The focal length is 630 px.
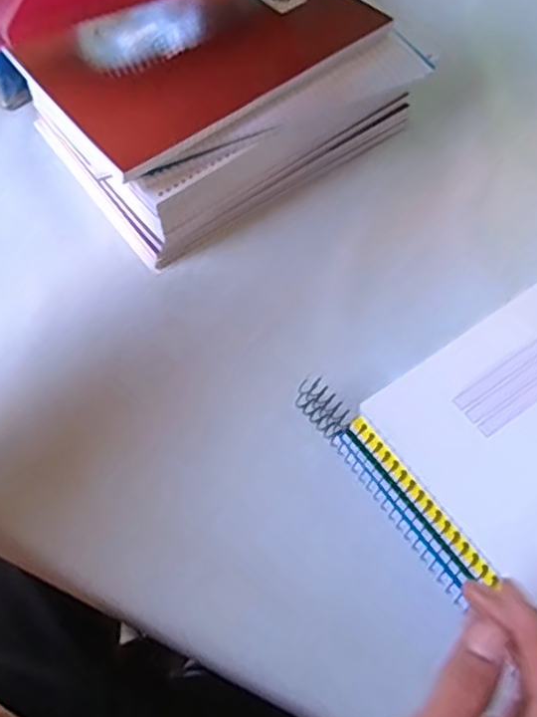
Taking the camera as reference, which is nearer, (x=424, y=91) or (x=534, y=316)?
(x=534, y=316)

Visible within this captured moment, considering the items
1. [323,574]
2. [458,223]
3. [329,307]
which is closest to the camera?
[323,574]

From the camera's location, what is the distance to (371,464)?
37.9cm

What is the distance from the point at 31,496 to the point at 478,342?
28.3 centimetres

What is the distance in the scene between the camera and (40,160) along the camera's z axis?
497 mm

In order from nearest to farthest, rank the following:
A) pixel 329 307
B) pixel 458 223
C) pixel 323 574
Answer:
pixel 323 574 → pixel 329 307 → pixel 458 223

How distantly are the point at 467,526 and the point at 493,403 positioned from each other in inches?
2.82

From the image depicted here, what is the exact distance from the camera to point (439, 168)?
51.0 cm

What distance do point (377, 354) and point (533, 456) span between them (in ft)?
0.344

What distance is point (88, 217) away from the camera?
0.474 meters

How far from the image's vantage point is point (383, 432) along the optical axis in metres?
0.374

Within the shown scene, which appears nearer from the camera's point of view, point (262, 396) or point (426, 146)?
point (262, 396)

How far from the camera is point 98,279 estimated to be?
44.9cm

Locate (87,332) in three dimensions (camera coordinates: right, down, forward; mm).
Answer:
(-126, -19, 428)

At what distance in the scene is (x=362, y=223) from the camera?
47.5 cm

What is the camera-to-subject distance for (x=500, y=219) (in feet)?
1.642

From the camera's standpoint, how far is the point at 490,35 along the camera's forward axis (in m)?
0.578

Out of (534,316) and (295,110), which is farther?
(295,110)

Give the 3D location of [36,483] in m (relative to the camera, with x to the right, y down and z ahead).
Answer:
(-0.141, 0.074, 0.383)

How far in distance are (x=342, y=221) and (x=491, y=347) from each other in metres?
0.143

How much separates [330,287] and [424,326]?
0.066 m

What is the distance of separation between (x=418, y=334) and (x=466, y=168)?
0.166 metres

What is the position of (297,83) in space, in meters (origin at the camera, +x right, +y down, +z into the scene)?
(0.021, -0.199, 0.441)
